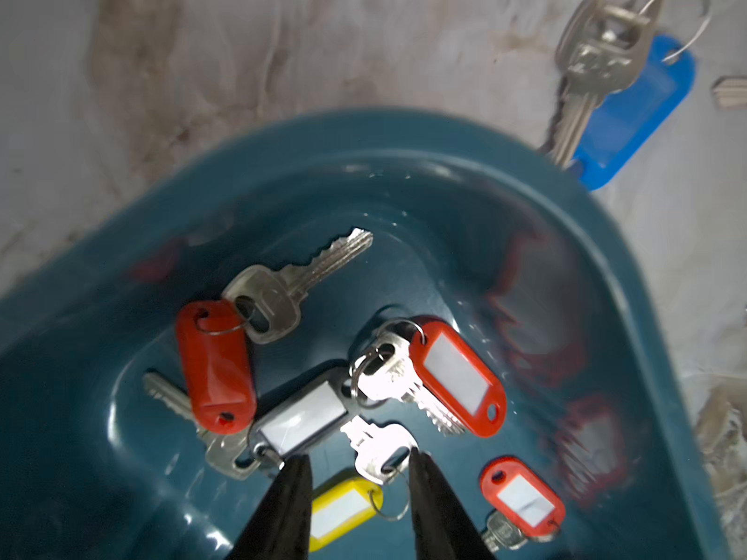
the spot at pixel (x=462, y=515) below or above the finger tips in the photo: below
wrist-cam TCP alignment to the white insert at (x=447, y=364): 3.1 cm to the right and 1.3 cm up
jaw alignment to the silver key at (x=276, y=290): 2.9 cm to the left and 4.1 cm up
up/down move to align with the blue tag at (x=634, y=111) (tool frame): 9.0 cm up
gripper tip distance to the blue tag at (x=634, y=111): 13.3 cm
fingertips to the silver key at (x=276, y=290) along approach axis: 3.0 cm
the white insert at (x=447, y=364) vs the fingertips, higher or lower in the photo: higher
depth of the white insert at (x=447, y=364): 11.5 cm
